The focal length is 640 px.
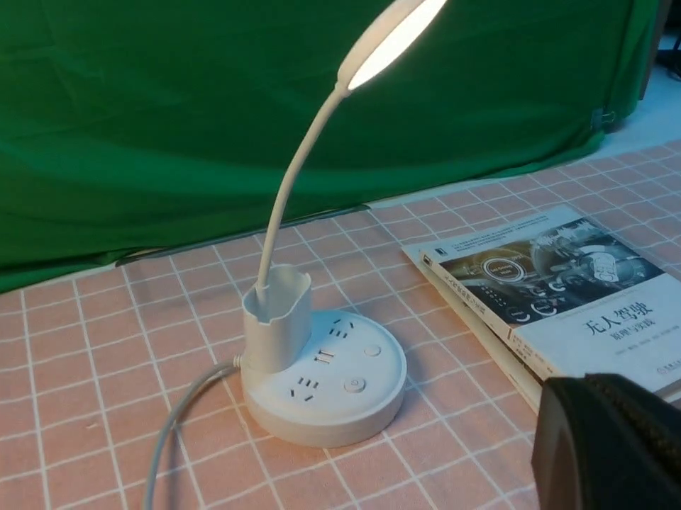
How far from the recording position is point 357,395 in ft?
1.559

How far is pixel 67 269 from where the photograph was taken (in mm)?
651

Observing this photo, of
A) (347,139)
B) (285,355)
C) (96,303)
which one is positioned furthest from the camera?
(347,139)

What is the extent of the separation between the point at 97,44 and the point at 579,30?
557 millimetres

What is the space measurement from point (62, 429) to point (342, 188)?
39.1cm

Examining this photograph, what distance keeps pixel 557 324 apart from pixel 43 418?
412 millimetres

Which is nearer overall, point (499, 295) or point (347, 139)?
point (499, 295)

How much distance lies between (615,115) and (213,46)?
567 millimetres

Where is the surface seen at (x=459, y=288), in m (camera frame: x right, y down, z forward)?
(0.106, 0.030, 0.571)

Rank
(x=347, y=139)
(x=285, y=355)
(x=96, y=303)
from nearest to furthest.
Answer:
1. (x=285, y=355)
2. (x=96, y=303)
3. (x=347, y=139)

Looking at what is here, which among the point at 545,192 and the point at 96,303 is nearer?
the point at 96,303

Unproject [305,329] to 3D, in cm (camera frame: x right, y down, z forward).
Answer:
(-2.8, 5.9, 50.4)

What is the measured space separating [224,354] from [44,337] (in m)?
0.165

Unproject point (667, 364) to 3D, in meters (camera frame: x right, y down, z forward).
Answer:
(0.248, 0.083, 0.486)

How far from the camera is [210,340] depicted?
0.570 m

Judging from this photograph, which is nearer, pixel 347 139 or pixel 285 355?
pixel 285 355

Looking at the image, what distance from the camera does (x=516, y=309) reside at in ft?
1.762

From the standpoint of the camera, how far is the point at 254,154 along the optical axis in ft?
2.287

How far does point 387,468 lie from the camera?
0.457 m

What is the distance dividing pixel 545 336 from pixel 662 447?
0.435 m

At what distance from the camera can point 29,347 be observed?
22.23 inches

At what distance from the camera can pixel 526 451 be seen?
18.49 inches

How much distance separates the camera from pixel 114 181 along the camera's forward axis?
2.079ft
